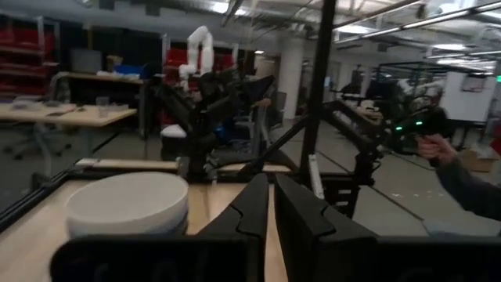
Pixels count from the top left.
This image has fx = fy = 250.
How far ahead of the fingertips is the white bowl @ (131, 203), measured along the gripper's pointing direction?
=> 7.3 in
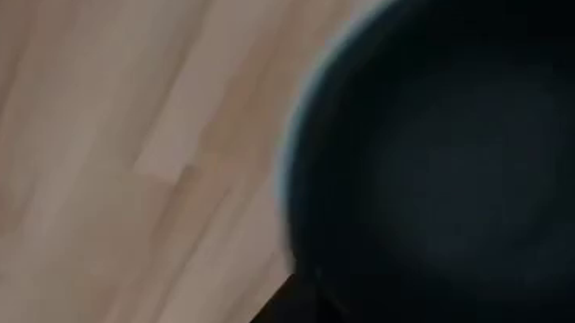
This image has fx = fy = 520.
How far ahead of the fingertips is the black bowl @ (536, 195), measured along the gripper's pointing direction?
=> 2.8 in
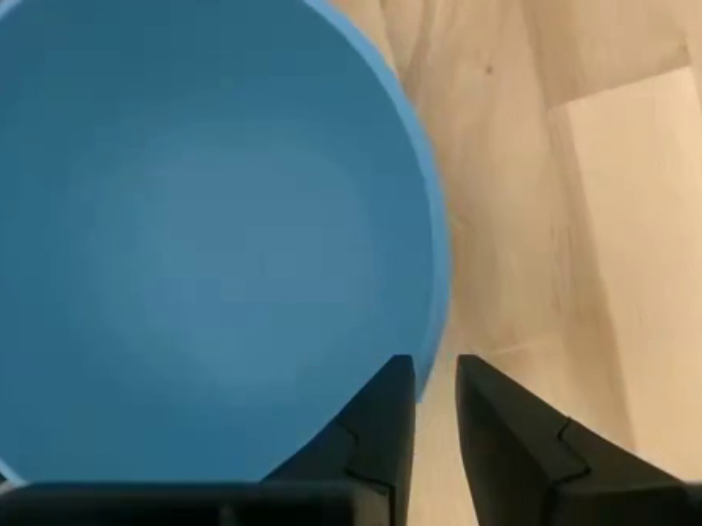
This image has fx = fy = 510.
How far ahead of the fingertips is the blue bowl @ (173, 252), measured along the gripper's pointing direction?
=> 2.8 in
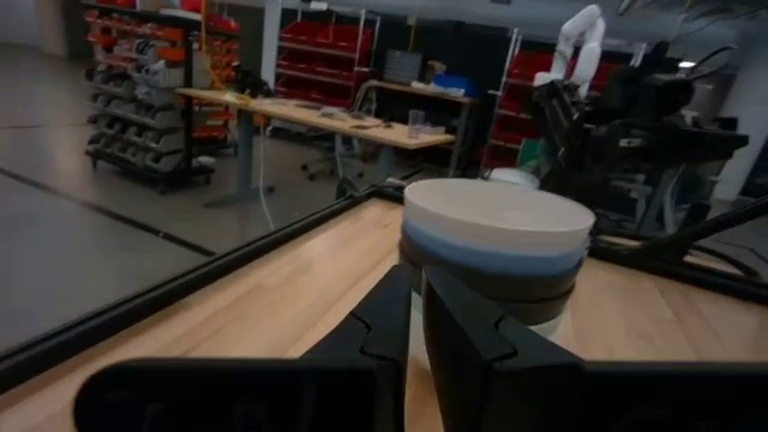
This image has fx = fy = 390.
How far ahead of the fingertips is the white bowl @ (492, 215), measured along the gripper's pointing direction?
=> 6.7 in
